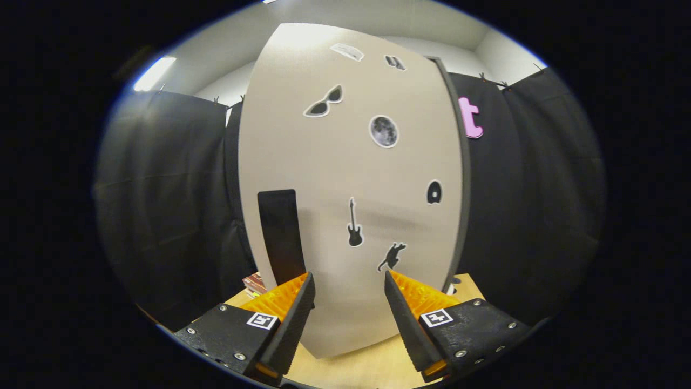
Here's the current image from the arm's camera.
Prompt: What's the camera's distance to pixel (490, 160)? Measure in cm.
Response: 68.7 cm

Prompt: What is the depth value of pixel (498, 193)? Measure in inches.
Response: 27.3 in

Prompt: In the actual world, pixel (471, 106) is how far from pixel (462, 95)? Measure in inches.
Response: 3.5 in

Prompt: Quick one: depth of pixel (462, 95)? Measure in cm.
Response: 66.8 cm

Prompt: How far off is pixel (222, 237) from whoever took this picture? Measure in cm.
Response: 85.8 cm

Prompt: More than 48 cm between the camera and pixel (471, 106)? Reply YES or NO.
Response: YES

